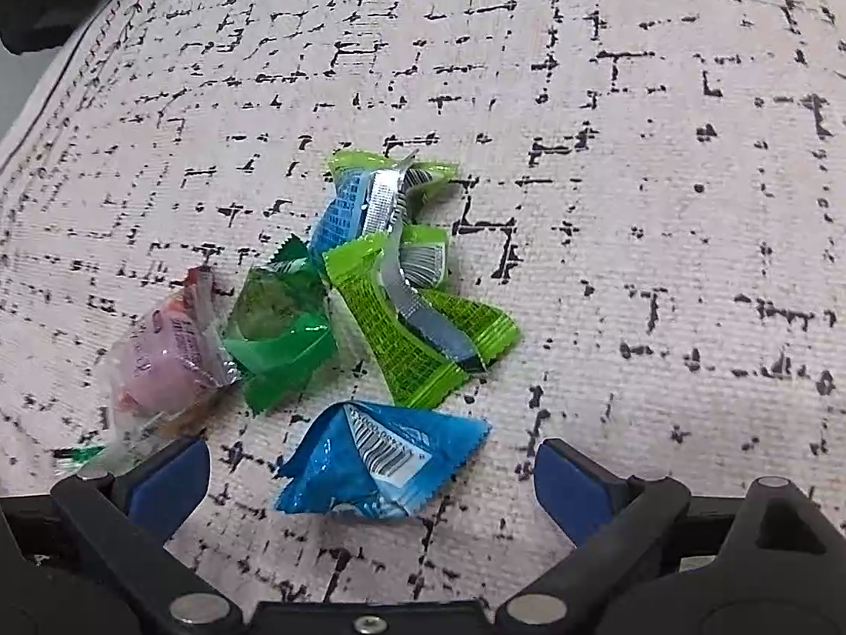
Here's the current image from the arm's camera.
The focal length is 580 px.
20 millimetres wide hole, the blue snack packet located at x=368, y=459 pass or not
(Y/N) N
